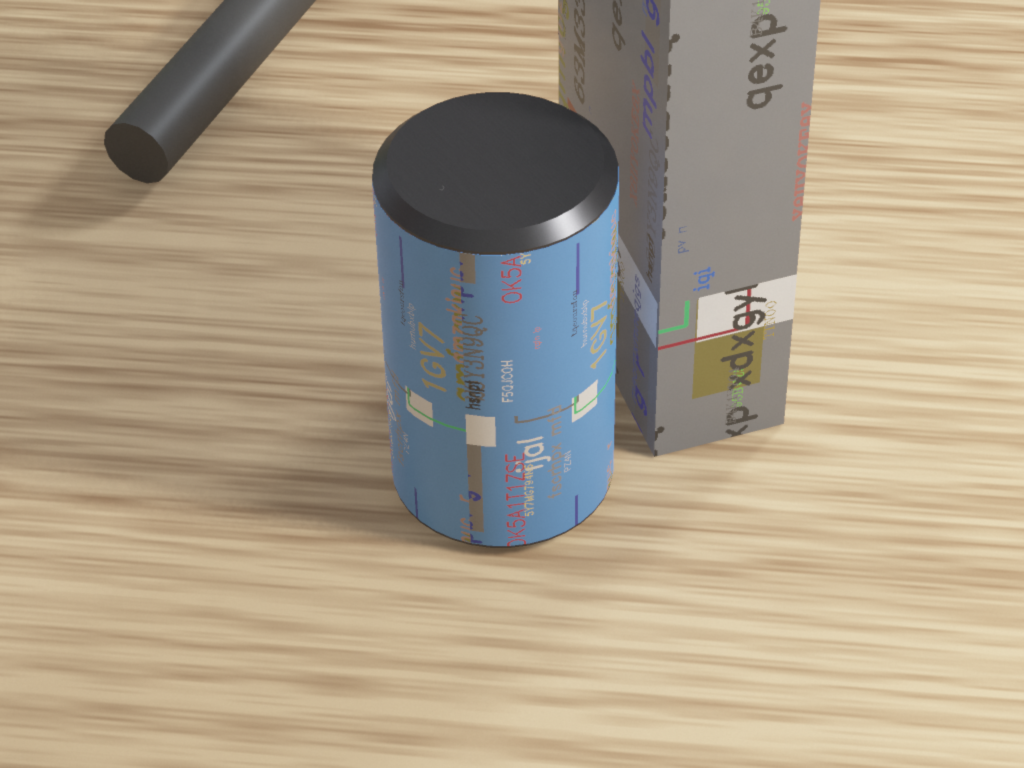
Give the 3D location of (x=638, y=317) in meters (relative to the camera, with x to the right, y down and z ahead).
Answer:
(0.037, -0.020, 0.744)

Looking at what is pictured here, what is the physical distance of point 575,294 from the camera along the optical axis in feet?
2.213

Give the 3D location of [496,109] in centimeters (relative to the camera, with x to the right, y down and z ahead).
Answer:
(-0.4, -7.5, 69.0)

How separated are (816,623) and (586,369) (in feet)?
0.325

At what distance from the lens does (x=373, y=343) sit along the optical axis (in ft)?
2.631

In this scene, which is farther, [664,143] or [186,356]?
[186,356]

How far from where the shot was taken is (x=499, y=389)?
689 millimetres

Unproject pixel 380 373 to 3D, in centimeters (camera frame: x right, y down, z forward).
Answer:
(-4.1, -0.3, 79.2)

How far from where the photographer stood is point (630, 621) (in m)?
0.719

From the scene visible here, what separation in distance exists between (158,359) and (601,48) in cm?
18.2

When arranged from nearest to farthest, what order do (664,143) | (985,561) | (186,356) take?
(664,143) < (985,561) < (186,356)

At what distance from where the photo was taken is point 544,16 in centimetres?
92.4

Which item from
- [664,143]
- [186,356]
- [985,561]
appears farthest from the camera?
[186,356]

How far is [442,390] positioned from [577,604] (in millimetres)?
78

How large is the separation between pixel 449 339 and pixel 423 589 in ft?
0.284

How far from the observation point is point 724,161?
0.690 meters

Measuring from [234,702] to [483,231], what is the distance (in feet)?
0.498

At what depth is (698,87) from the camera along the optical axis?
2.196 ft

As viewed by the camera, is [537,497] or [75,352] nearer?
[537,497]

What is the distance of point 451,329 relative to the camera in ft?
2.219

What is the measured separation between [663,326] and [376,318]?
121 millimetres

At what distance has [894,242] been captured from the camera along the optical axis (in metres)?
0.833
